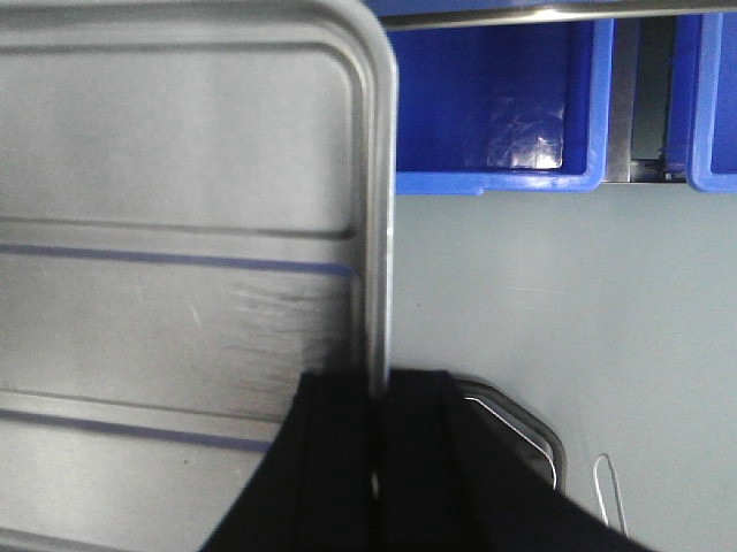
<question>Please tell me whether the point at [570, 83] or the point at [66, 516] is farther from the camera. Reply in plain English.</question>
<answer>The point at [570, 83] is further.</answer>
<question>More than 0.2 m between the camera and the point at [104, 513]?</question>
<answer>no</answer>
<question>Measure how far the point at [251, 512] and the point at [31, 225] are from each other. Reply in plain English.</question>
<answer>approx 0.102 m</answer>
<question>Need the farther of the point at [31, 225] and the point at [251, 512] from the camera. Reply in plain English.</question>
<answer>It's the point at [31, 225].</answer>
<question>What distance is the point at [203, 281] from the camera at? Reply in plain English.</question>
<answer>0.133 m.</answer>
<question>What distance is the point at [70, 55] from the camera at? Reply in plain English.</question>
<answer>I'd estimate 0.129 m.</answer>
